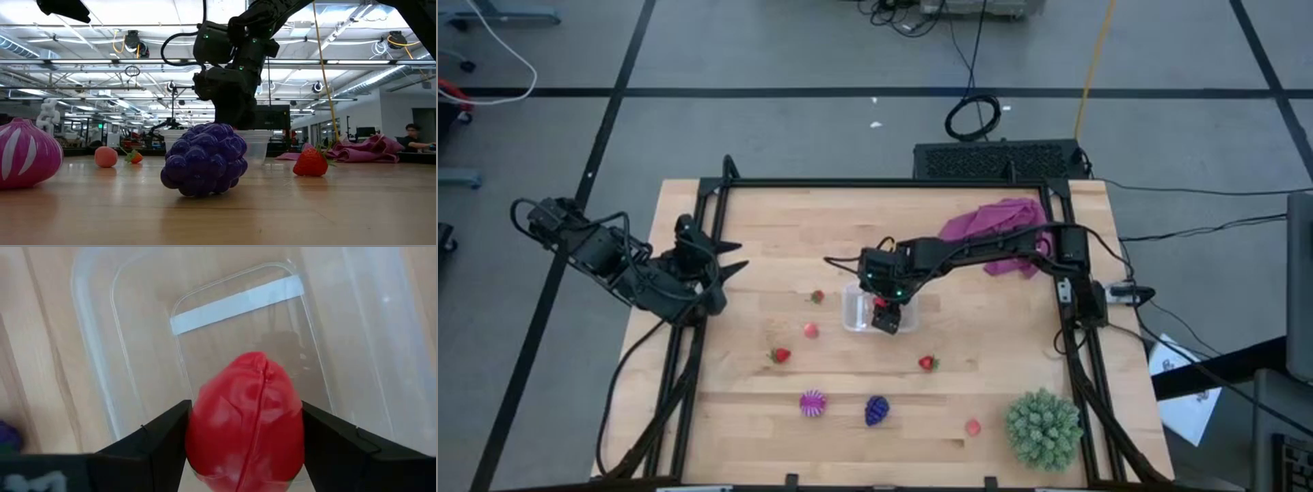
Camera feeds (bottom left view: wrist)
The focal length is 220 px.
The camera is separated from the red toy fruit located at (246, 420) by 0.073 m.
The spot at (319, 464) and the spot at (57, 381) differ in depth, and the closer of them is the spot at (319, 464).
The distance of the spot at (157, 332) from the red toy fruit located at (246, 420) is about 0.098 m.
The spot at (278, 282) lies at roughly 0.124 m from the camera.
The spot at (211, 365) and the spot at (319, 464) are 0.082 m apart.
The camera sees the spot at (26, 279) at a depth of 0.172 m.
